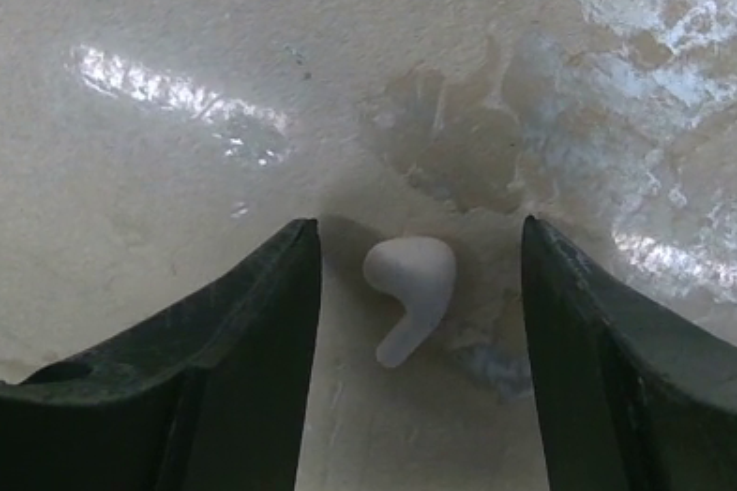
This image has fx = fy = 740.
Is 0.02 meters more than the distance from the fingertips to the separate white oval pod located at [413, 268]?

yes

